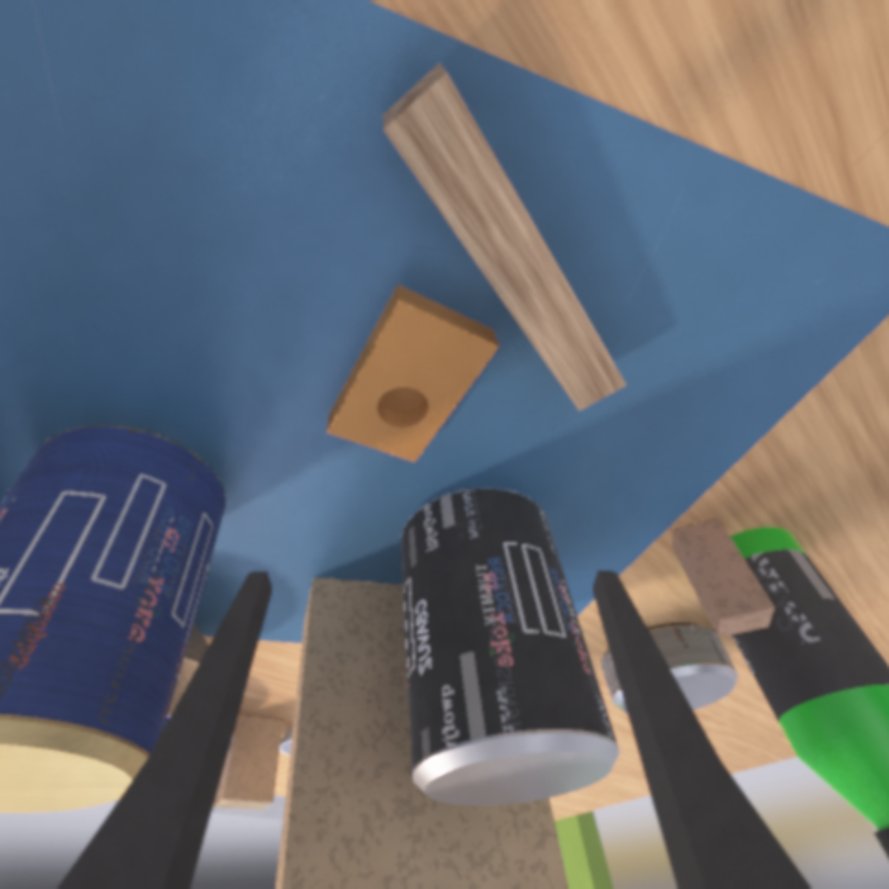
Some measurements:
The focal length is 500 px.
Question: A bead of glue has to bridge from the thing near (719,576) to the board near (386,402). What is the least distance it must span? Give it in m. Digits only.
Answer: 0.16

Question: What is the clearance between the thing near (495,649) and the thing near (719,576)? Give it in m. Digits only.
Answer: 0.07

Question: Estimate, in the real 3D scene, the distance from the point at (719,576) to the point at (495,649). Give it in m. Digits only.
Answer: 0.14

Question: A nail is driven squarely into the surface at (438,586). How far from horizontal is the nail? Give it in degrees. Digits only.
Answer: 0

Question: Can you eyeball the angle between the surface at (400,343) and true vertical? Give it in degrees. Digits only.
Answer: 90

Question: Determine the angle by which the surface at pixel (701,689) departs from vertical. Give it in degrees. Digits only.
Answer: 90

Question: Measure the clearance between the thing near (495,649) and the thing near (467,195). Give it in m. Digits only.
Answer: 0.06

